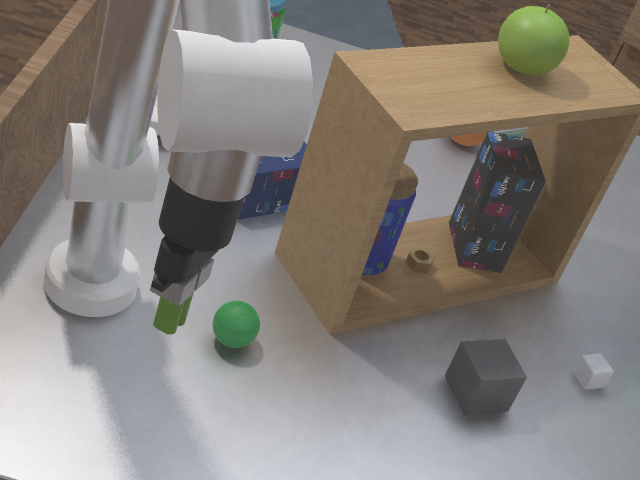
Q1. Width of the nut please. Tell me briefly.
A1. About 0.03m across.

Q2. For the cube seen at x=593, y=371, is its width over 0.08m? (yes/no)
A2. no

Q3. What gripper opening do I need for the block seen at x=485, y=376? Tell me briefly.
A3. 0.10m wide.

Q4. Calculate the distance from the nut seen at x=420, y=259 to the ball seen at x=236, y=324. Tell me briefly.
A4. They're about 0.33m apart.

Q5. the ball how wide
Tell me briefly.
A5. That'd be about 0.05m.

